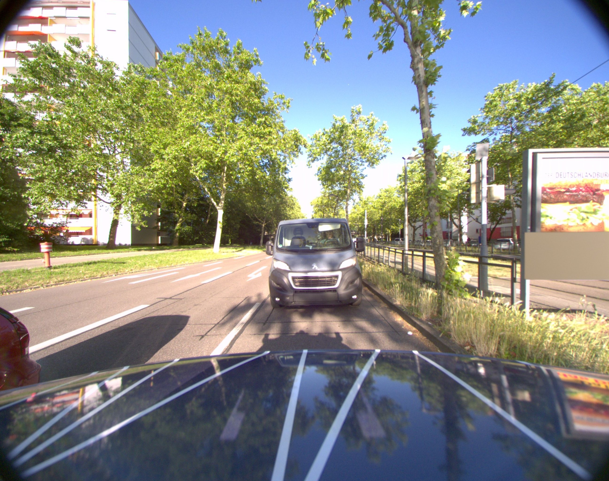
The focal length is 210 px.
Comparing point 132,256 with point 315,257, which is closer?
point 315,257

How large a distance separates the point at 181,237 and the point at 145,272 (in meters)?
24.0

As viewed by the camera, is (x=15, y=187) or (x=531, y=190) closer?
(x=531, y=190)

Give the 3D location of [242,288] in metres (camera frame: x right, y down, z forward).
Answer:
(-2.31, 1.68, 7.81)

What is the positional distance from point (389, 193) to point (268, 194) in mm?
24693

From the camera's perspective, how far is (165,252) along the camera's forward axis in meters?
21.4

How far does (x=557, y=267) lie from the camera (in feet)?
10.4

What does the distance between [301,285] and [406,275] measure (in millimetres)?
5148

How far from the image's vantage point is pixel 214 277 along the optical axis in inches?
418

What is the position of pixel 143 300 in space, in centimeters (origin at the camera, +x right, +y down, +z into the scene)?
(-499, 178, 657)

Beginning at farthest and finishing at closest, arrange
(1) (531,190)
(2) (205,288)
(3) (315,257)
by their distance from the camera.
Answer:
1. (2) (205,288)
2. (3) (315,257)
3. (1) (531,190)

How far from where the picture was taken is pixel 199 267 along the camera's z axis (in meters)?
14.9

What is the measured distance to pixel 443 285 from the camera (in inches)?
160

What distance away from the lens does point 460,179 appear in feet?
92.9

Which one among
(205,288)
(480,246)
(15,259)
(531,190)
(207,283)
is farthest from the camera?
(15,259)

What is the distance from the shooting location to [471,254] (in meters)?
15.9

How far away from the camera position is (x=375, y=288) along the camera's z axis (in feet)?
21.1

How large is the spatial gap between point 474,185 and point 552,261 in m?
3.28

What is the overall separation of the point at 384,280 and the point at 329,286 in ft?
10.4

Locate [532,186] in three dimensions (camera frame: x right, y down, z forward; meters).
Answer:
(3.45, -0.86, 3.25)

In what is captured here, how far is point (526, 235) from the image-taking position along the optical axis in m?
3.26

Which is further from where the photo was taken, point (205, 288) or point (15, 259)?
point (15, 259)

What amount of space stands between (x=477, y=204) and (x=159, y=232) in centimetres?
5167
